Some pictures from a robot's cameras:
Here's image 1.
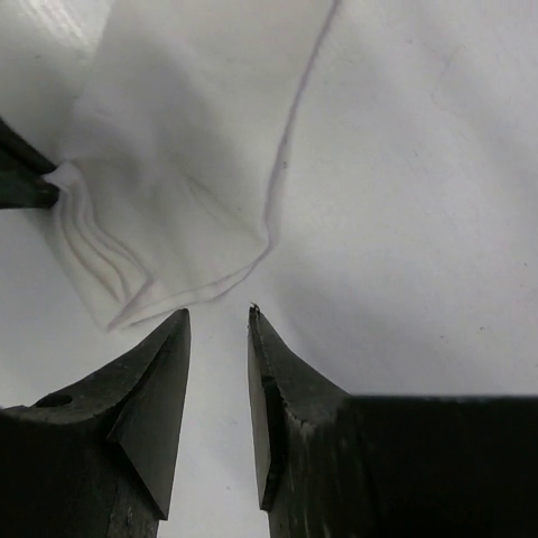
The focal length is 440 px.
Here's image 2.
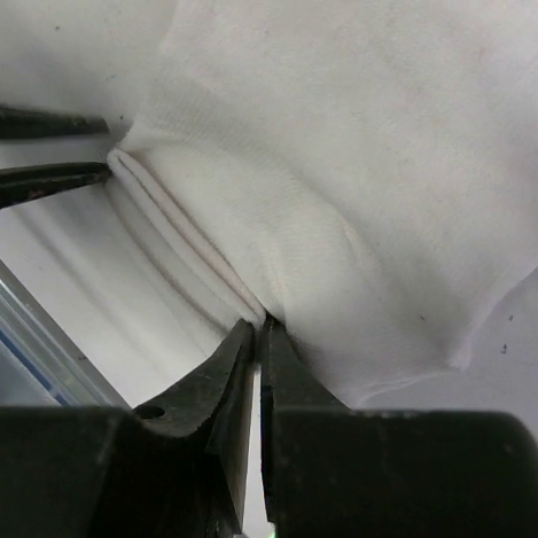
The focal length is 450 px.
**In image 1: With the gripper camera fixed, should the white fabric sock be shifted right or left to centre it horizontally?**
right

